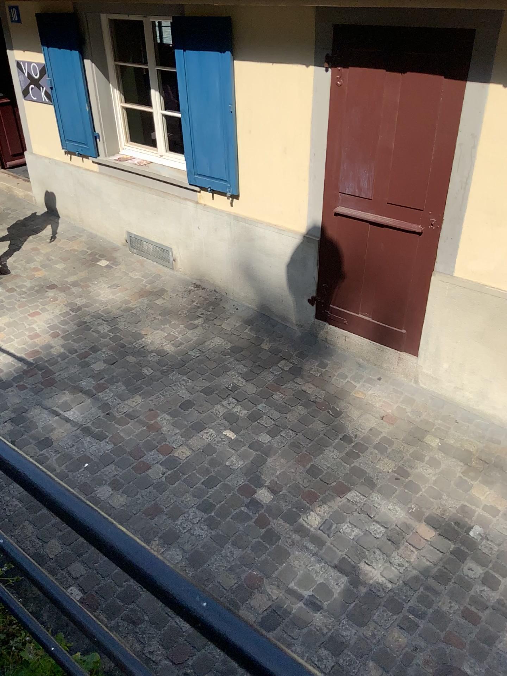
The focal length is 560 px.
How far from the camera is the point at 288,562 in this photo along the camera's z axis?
9.88ft

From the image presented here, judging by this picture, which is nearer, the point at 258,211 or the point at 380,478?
the point at 380,478

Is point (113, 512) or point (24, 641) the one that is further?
point (113, 512)

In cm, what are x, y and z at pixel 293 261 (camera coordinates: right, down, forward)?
(31, -59, 447)

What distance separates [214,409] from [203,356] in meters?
0.61

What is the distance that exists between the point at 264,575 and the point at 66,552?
1059mm

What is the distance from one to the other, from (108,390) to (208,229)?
1.72 m

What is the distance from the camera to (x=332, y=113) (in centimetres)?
369

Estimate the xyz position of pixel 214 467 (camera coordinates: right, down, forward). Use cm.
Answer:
(-26, 83, 356)

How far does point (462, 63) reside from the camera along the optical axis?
10.1ft

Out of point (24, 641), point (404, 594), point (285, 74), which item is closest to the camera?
point (24, 641)

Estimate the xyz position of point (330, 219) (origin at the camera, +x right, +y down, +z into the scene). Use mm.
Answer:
(547, -846, 4066)

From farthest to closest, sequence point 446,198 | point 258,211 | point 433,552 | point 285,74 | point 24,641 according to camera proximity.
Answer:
point 258,211
point 285,74
point 446,198
point 433,552
point 24,641

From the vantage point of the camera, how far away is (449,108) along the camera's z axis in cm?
320

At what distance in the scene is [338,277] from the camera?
14.0 feet

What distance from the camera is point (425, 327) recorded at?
3.93 m

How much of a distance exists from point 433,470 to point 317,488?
78cm

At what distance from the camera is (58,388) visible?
4.11 meters

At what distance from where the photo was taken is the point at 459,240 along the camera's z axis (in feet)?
11.5

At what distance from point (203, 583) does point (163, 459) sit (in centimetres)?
92

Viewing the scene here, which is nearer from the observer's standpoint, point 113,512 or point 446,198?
point 113,512

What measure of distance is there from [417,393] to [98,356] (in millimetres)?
2469

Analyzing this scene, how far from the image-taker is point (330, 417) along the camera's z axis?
398cm
